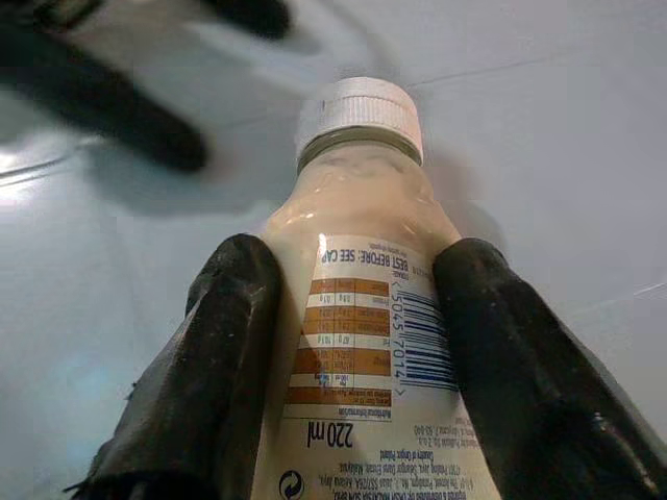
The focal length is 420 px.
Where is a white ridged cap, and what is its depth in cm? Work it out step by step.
Pixel: (362, 101)
Endpoints: (300, 117), (417, 117)
Span in the image = 417 − 300 = 117 px
Real span ≈ 3.4 cm
Distance = focal length × real span / span in the image = 420 × 3.4 / 117 = 12.2 cm
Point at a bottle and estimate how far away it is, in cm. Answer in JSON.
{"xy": [367, 421], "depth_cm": 7.2}
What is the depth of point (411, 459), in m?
0.071
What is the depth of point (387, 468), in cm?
7.0
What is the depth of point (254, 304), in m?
0.071
